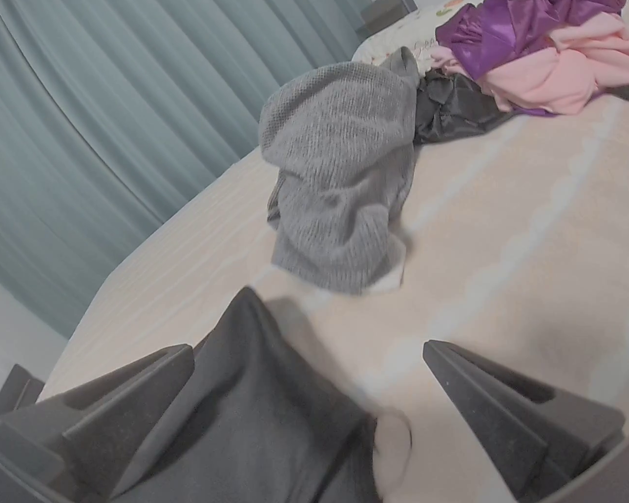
The surface at x=286, y=21 and the surface at x=389, y=436 are 1519 mm apart.
Measured from the camera, the surface at x=415, y=245 is 170 mm away.
The surface at x=102, y=103 and the surface at x=300, y=328 are 1534 mm apart.
The surface at x=286, y=21 appears at a camera distance of 965 mm.
